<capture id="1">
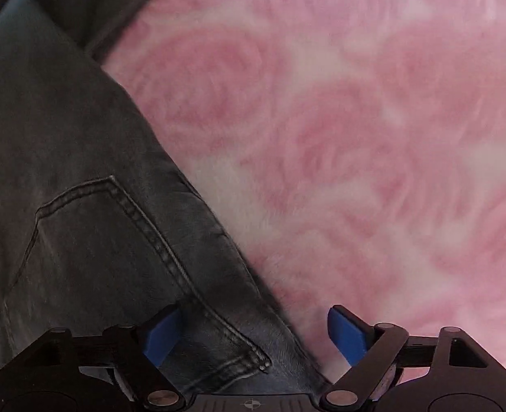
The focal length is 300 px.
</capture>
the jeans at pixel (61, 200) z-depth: 5.3 inches
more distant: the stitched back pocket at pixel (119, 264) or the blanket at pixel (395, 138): the blanket
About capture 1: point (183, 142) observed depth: 6.6 inches
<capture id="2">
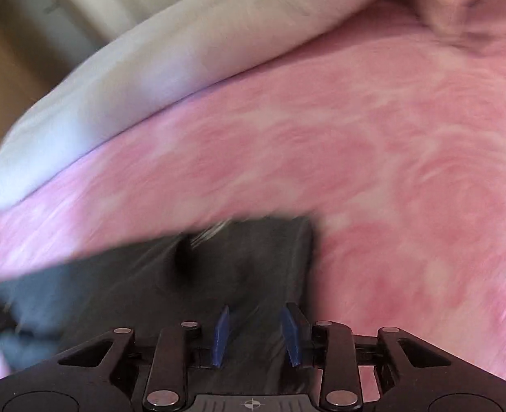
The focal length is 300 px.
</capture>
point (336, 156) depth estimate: 10.9 inches
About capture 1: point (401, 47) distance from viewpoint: 6.1 inches
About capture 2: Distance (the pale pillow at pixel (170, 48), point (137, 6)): 55.8 inches
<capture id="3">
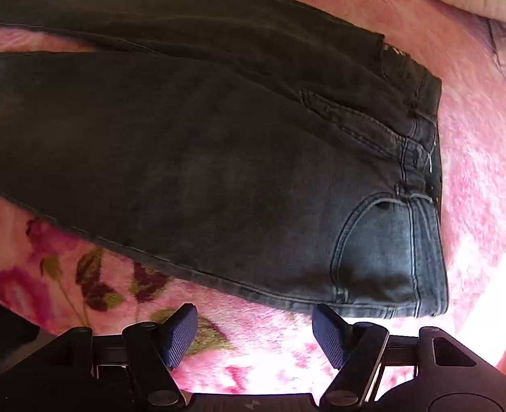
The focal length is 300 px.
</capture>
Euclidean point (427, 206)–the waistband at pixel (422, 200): 0.4 inches
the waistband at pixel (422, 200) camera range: 12.1 inches
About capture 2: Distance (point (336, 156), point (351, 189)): 1.7 inches
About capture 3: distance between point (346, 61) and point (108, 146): 12.2 inches
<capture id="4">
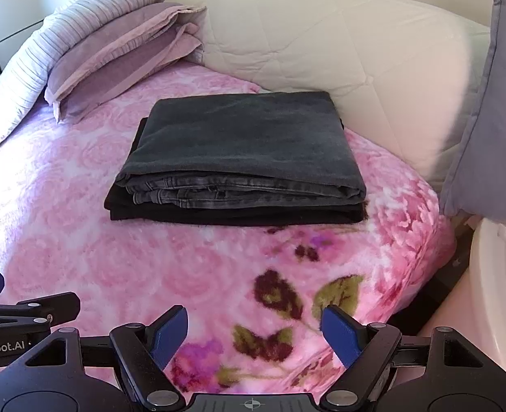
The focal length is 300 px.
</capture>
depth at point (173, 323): 4.1 inches
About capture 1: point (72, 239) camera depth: 5.1 inches
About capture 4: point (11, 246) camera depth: 14.3 inches
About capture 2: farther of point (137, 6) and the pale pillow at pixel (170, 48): point (137, 6)
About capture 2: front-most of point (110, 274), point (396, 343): point (396, 343)
